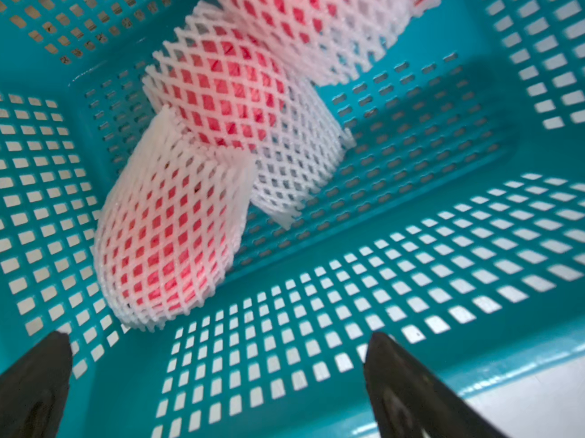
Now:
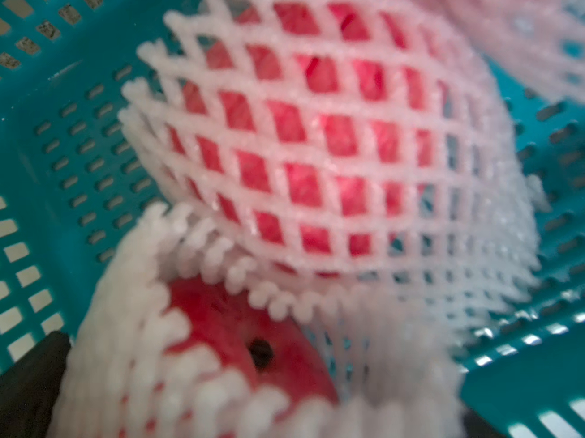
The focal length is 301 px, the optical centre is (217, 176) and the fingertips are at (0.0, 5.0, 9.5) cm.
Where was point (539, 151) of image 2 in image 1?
[359, 121]
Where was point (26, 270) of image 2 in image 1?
[78, 169]
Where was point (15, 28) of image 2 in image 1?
[86, 36]
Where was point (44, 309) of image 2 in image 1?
[86, 192]
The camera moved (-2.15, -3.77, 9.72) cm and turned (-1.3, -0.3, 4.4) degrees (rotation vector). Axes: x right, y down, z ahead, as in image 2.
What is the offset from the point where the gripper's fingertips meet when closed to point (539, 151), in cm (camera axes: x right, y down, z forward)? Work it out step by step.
In image 1: (359, 121)
Lens distortion: small
With the camera's turn undone = (359, 121) rotated by (1.3, 0.3, -4.4) degrees = (357, 103)
Shift in x = 357 - 539 = -182 px
Pixels from centre = 357 - 217 = 140 px
Depth = (focal length * move right - pixels from centre * move ahead) / shift = (301 * (-2.15) - 140 * 9.72) / (-182) = (-647.15 - 1360.8) / (-182) = -2007.95 / (-182) = 11.0 cm
Right of the camera = (x - centre x) * depth / focal length = (539 - 217) * 11.0 / 301 = 11.8 cm
Down from the camera = (y - centre y) * depth / focal length = (151 - 176) * 11.0 / 301 = -0.9 cm
From the fingertips = (right, down, depth) - fingertips = (11.8, -0.9, 11.0) - (0.0, 5.0, 9.5) = (11.8, -5.9, 1.5) cm
Between the fingers? no
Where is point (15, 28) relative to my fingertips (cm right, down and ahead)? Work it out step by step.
In image 1: (86, 36)
Lens distortion: small
With the camera's turn undone = (86, 36) rotated by (1.3, 0.3, -4.4) degrees = (76, 38)
Shift in x = 76 - 15 = 61 px
Pixels from centre = 76 - 217 = -141 px
Depth = (focal length * move right - pixels from centre * move ahead) / shift = (301 * (-2.15) - (-141) * 9.72) / 61 = (-647.15 - (-1370.52)) / 61 = 723.37 / 61 = 11.9 cm
Right of the camera ~ -8.0 cm
Down from the camera ~ -5.5 cm
From the fingertips = (right, down, depth) - fingertips = (-8.0, -5.5, 11.9) - (0.0, 5.0, 9.5) = (-8.0, -10.5, 2.4) cm
Between the fingers? no
